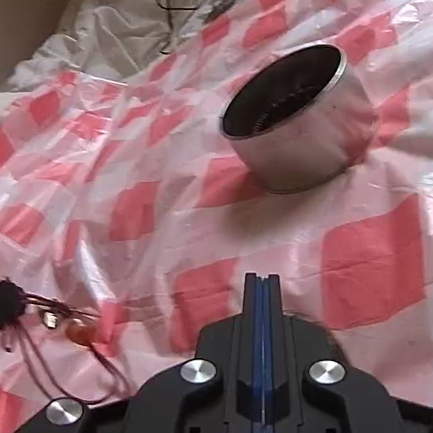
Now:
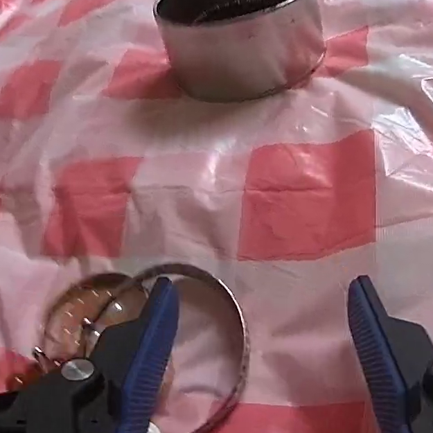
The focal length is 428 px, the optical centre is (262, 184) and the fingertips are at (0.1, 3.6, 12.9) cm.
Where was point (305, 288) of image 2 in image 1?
[378, 347]
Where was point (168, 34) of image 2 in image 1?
[235, 145]
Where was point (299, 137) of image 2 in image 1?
[360, 214]
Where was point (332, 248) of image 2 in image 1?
[395, 309]
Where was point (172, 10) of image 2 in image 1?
[234, 122]
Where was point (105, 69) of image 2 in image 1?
[195, 182]
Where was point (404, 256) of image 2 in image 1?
out of view
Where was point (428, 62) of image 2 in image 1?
out of view
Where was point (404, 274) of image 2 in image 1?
out of view
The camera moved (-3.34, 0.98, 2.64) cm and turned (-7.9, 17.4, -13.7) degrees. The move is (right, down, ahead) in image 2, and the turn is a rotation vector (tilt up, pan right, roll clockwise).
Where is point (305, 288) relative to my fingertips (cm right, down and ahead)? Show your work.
In image 1: (378, 347)
Lens distortion: large, but it has little effect on this depth
With the camera's turn undone = (378, 347) rotated by (7.9, -17.4, 13.7) degrees = (212, 286)
Disparity in x = 212 - 305 = -93 px
Pixels from centre = 212 - 262 = -50 px
Depth = (focal length · move right - pixels from centre · move ahead) / disparity = (428 · (-3.34) - (-50) · 2.64) / (-93) = (-1429.52 - (-132)) / (-93) = -1297.52 / (-93) = 14.0 cm
Right of the camera = (x - centre x) · depth / focal length = (305 - 262) · 14.0 / 428 = 1.4 cm
Down from the camera = (y - centre y) · depth / focal length = (288 - 184) · 14.0 / 428 = 3.4 cm
From the fingertips = (right, down, depth) - fingertips = (1.4, 3.4, 14.0) - (0.1, 3.6, 12.9) = (1.3, -0.2, 1.1) cm
Between the fingers? maybe
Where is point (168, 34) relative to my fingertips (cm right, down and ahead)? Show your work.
In image 1: (235, 145)
Lens distortion: too large to triangulate
Depth by eye ≈ 22.2 cm
Right of the camera ≈ -5.2 cm
Down from the camera ≈ -8.3 cm
From the fingertips = (right, down, depth) - fingertips = (-5.2, -8.3, 22.2) - (0.1, 3.6, 12.9) = (-5.3, -11.9, 9.3) cm
Between the fingers? no
